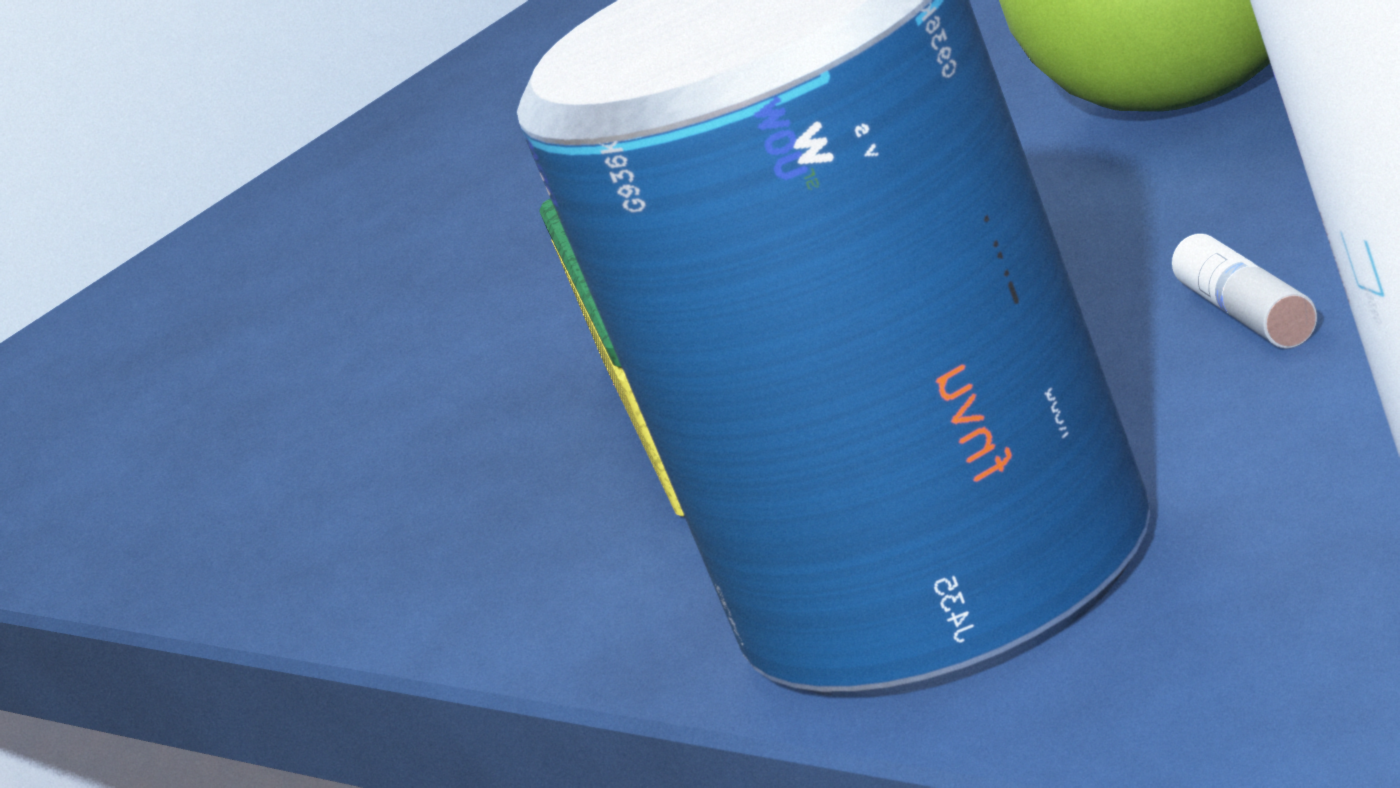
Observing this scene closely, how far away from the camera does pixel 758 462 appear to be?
532 mm

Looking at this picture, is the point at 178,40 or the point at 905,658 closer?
the point at 905,658

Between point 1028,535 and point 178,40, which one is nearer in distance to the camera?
point 1028,535

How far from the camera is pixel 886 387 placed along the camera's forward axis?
1.716 ft

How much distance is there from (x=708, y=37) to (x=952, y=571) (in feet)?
0.304

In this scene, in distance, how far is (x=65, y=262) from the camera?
0.926 metres

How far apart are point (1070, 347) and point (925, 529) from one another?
3.9 centimetres

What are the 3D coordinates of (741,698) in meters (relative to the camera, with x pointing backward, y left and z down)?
(-0.569, -0.007, 0.051)

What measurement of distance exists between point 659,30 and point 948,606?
0.338ft

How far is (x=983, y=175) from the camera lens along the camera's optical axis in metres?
0.526

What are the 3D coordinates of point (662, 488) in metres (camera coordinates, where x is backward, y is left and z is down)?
(-0.661, 0.007, 0.019)

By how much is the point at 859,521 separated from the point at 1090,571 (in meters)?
0.041

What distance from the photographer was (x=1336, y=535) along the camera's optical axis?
544 mm

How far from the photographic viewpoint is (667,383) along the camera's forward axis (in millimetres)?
535

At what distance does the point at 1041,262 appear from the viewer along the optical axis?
0.539 metres

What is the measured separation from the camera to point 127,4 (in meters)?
0.936

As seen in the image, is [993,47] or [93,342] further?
[93,342]
